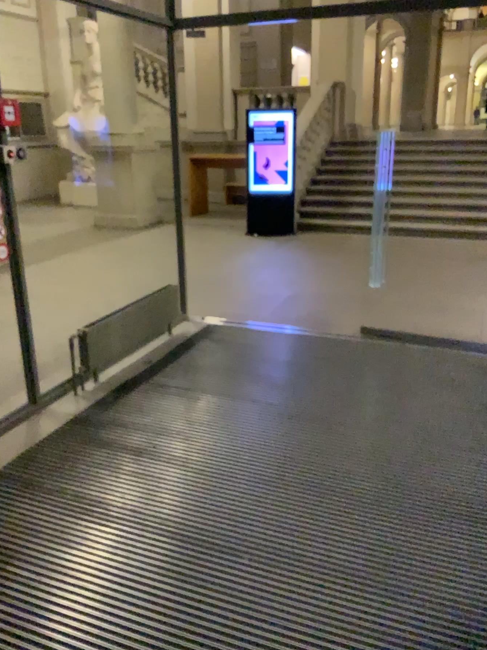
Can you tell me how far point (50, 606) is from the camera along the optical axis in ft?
6.72

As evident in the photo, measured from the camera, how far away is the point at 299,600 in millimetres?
2063

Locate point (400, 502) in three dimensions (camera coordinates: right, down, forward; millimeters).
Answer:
(686, 773, 2590)

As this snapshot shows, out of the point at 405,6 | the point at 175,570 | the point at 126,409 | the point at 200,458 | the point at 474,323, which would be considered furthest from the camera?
the point at 474,323

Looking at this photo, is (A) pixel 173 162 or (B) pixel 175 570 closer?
(B) pixel 175 570

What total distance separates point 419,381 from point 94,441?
80.4 inches

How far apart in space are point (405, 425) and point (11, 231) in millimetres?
2377

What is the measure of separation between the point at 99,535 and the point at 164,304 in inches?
97.1

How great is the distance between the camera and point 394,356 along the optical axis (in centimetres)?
416

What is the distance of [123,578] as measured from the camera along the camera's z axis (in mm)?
2172

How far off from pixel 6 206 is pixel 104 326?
3.61 feet

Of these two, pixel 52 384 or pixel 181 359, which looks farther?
pixel 181 359

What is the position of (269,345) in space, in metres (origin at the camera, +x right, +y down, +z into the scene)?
(0.19, 0.16, 4.37)

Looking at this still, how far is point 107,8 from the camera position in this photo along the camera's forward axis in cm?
364

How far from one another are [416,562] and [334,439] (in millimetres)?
937

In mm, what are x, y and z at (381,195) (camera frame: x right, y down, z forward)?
(1030, -968, 4361)

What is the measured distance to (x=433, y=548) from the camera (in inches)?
90.9

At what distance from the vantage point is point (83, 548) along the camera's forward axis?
2.32m

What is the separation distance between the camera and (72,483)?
9.01 ft

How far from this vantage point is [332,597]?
2073 millimetres

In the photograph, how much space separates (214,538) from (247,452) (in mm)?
660

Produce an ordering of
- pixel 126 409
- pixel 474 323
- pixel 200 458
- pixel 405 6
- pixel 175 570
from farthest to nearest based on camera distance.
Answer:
1. pixel 474 323
2. pixel 405 6
3. pixel 126 409
4. pixel 200 458
5. pixel 175 570

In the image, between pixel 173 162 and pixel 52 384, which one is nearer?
pixel 52 384
